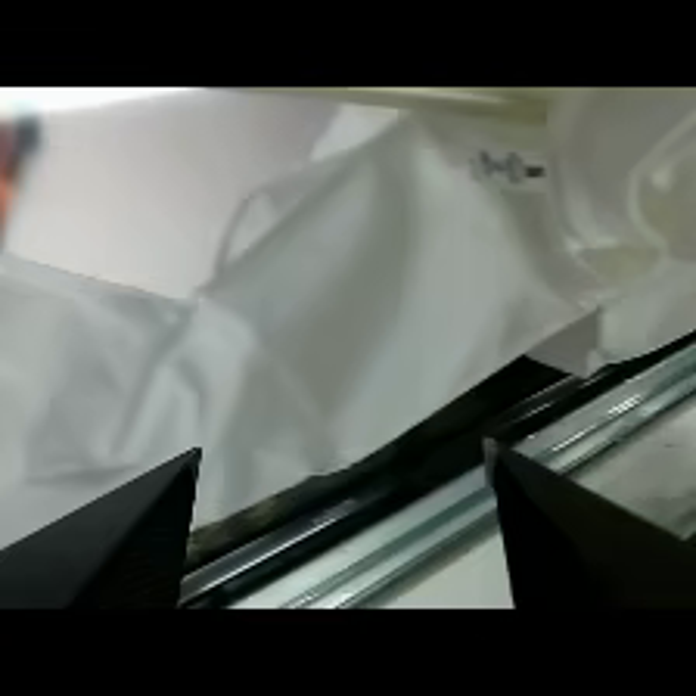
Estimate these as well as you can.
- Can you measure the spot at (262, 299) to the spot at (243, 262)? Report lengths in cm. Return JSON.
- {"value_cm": 2.2}
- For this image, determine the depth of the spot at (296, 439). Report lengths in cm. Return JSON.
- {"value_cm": 38.6}
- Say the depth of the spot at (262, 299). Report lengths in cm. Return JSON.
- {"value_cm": 37.0}
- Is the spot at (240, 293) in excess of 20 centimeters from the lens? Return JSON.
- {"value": true}
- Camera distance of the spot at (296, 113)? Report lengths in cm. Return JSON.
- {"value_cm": 38.1}
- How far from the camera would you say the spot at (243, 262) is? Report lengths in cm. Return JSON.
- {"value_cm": 37.5}
